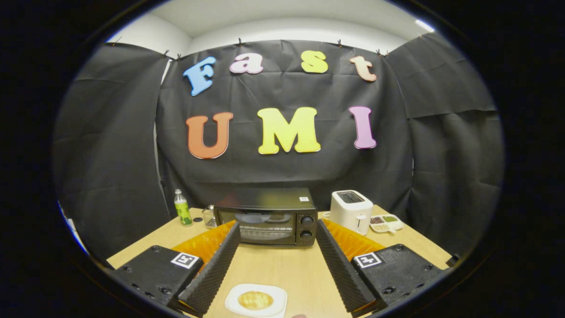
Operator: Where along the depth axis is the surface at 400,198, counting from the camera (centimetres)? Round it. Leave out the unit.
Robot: 83
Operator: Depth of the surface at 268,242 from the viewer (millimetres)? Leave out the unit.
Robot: 453
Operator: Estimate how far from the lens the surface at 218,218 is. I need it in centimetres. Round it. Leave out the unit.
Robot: 44
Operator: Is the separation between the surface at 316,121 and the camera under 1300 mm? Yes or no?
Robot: yes
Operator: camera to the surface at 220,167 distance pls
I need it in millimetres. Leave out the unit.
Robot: 828
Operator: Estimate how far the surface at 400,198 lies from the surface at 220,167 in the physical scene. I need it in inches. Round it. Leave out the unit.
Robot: 48
